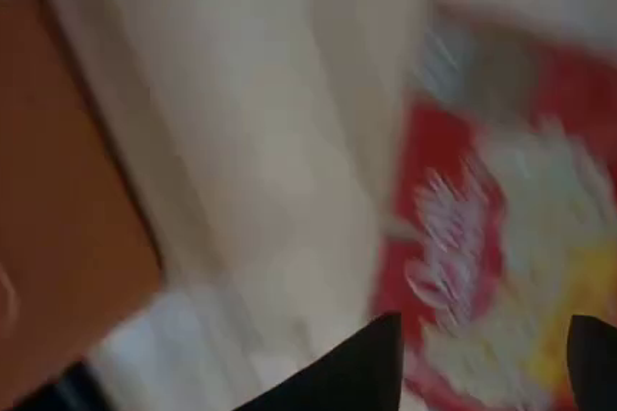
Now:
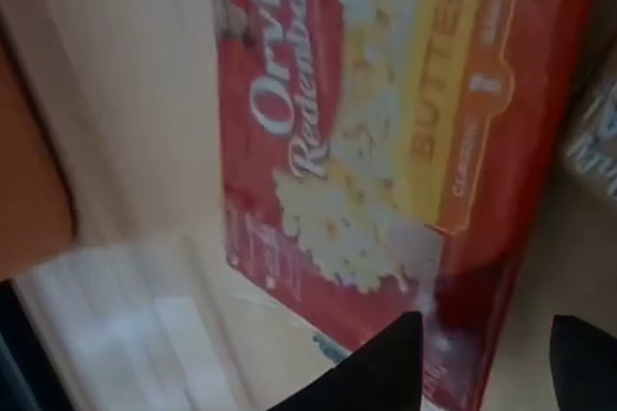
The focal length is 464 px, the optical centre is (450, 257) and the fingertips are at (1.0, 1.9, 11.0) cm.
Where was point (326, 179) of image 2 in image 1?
[469, 342]
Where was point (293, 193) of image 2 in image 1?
[440, 343]
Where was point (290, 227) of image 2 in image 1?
[432, 359]
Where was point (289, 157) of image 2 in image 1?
[437, 319]
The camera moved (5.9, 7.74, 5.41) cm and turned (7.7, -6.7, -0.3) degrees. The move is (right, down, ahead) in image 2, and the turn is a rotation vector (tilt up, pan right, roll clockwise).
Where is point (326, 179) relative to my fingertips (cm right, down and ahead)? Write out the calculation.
Match in image 1: (469, 342)
Lens distortion: small
With the camera's turn undone = (469, 342) rotated by (-7.7, 6.7, 0.3) degrees = (525, 410)
Disparity in y = 410 − 179 = 231 px
Pixels from centre = 410 − 257 = 153 px
Depth = (focal length × move down − pixels from centre × move ahead) ÷ disparity = (464 × 7.74 − 153 × 5.41) ÷ 231 = (3591.36 − 827.73) ÷ 231 = 2763.63 ÷ 231 = 12.0 cm
Right of the camera = (x − centre x) × depth ÷ focal length = (326 − 450) × 12.0 ÷ 464 = -3.2 cm
Down from the camera = (y − centre y) × depth ÷ focal length = (179 − 257) × 12.0 ÷ 464 = -2.0 cm
Offset = (right, down, depth) − fingertips = (-3.2, -2.0, 12.0) − (1.0, 1.9, 11.0) = (-4.2, -3.9, 1.0) cm
Between the fingers? no
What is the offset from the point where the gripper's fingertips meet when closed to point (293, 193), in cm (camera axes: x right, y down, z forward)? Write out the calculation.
Match in image 1: (440, 343)
Lens distortion: small
With the camera's turn undone = (440, 343) rotated by (-7.7, 6.7, 0.3) degrees = (494, 410)
Disparity in y = 410 − 193 = 217 px
Pixels from centre = 410 − 257 = 153 px
Depth = (focal length × move down − pixels from centre × move ahead) ÷ disparity = (464 × 7.74 − 153 × 5.41) ÷ 217 = (3591.36 − 827.73) ÷ 217 = 2763.63 ÷ 217 = 12.7 cm
Right of the camera = (x − centre x) × depth ÷ focal length = (293 − 450) × 12.7 ÷ 464 = -4.3 cm
Down from the camera = (y − centre y) × depth ÷ focal length = (193 − 257) × 12.7 ÷ 464 = -1.8 cm
Offset = (right, down, depth) − fingertips = (-4.3, -1.8, 12.7) − (1.0, 1.9, 11.0) = (-5.3, -3.7, 1.7) cm
Between the fingers? no
